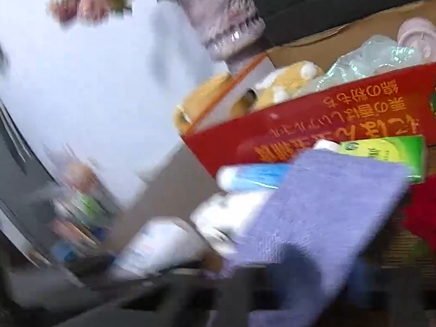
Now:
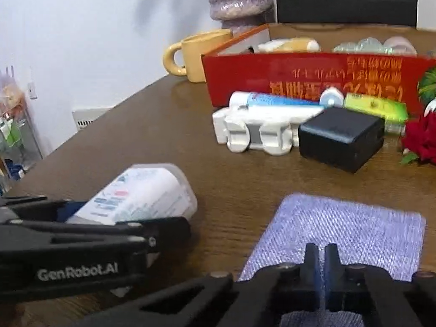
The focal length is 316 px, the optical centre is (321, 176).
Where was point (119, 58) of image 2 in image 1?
[157, 117]
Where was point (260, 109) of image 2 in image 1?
[240, 199]
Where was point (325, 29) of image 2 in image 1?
[326, 37]
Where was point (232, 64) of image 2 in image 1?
[213, 137]
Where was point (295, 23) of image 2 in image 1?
[292, 42]
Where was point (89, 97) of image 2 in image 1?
[146, 157]
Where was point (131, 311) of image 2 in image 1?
on the gripper
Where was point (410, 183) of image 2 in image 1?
hidden
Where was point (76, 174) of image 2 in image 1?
hidden
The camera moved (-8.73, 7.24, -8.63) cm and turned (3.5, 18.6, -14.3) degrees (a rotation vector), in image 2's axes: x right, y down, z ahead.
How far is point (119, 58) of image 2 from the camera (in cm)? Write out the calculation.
Match in image 1: (157, 117)
Lens distortion: too large to triangulate
Estimated depth ≈ 77.6 cm
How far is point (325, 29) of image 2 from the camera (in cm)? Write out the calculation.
Match in image 1: (326, 37)
Lens distortion: too large to triangulate
Estimated depth ≈ 50.2 cm
